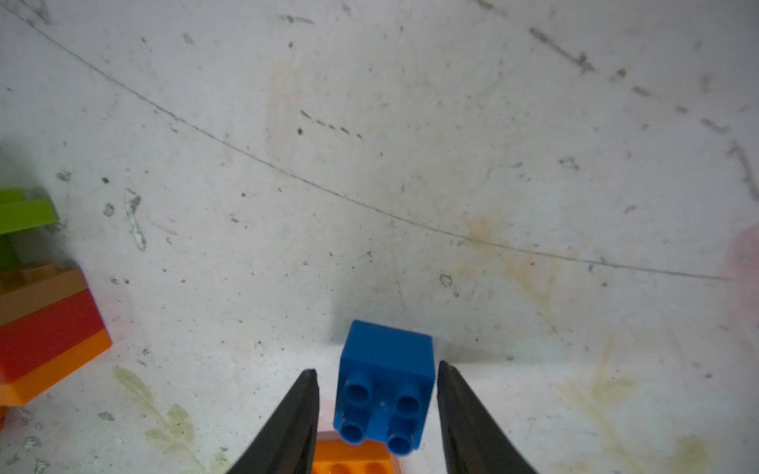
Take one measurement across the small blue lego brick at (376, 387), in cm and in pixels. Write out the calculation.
True span: about 3.0 cm
Edge pixels: (338, 379), (430, 399)
Span in the image = sqrt((430 - 338)^2 + (399 - 379)^2) = 94 px
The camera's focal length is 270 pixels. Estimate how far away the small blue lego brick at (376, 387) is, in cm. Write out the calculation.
Depth = focal length * true span / span in the image = 270 * 3.0 / 94 = 8.6 cm
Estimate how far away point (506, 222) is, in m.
0.088
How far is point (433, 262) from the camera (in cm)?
9.5
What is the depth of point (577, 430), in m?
0.106
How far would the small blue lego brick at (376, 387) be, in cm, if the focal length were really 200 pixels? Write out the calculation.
Depth = focal length * true span / span in the image = 200 * 3.0 / 94 = 6.4 cm
